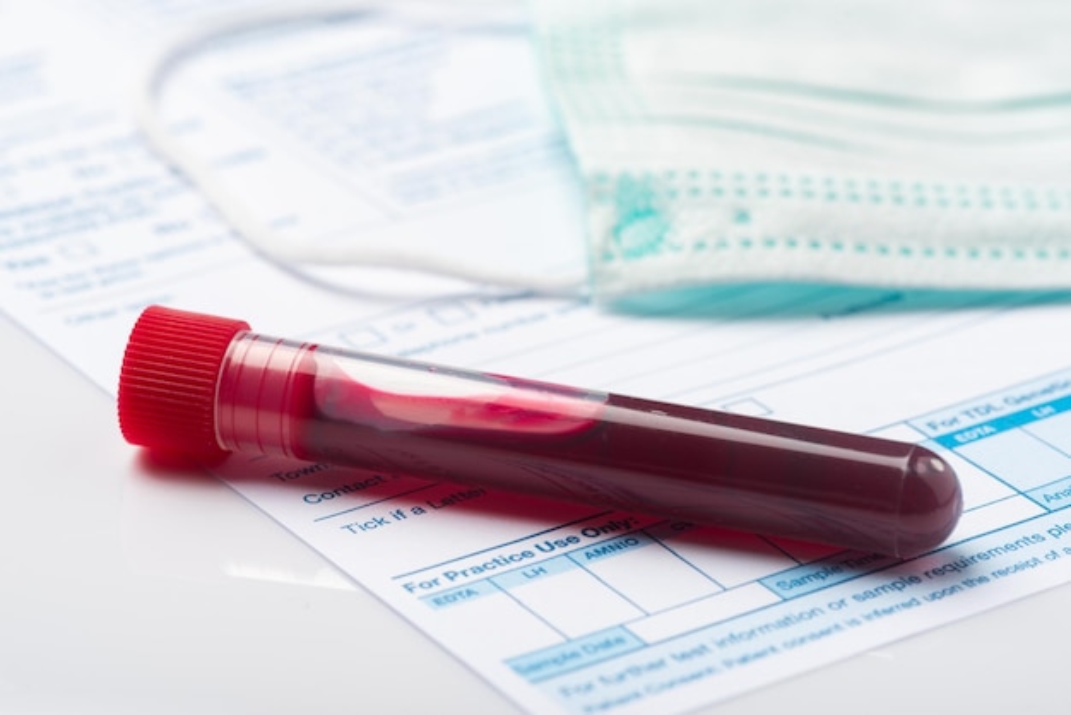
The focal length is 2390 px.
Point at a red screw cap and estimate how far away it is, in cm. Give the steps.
Pixel: (173, 380)
Edges: (159, 449), (187, 312)
Size in pixels = sqrt((187 - 159)**2 + (449 - 312)**2) = 140 px
Real size ~ 1.6 cm
Distance = focal length * real size / size in pixels = 2390 * 1.6 / 140 = 27.3 cm
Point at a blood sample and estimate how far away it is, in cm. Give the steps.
Pixel: (522, 437)
Edges: (125, 368), (960, 505)
Size in pixels = sqrt((960 - 125)**2 + (505 - 368)**2) = 846 px
Real size ~ 9.8 cm
Distance = focal length * real size / size in pixels = 2390 * 9.8 / 846 = 27.7 cm
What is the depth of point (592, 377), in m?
0.305
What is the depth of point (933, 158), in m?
0.346
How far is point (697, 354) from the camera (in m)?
0.310
